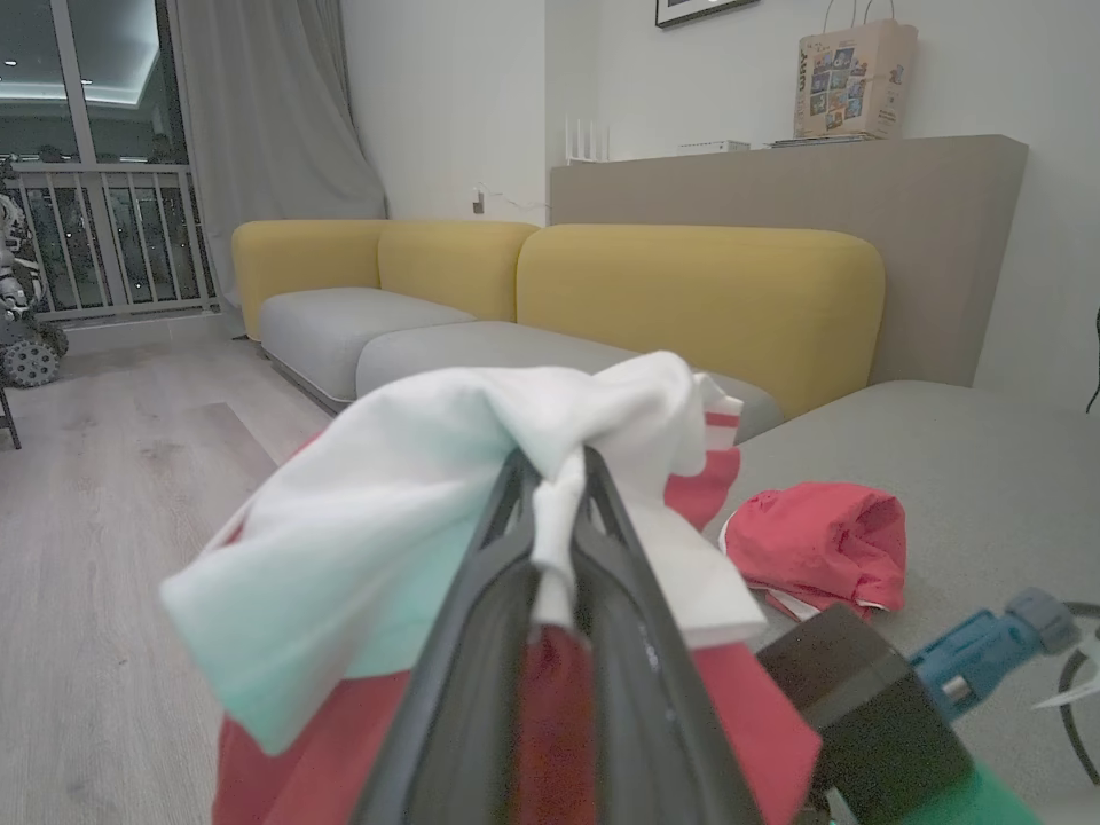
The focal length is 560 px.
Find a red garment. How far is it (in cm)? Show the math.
Pixel: (815, 534)
Edges: (725, 538), (905, 553)
Size in the image = √((905 − 725)² + (553 − 538)²) = 181 px
Physical size ≈ 16.0 cm
Depth = focal length × physical size / size in the image = 560 × 16.0 / 181 = 49.5 cm
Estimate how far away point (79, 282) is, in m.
2.929
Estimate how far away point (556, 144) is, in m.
2.219
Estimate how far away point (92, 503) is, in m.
1.395
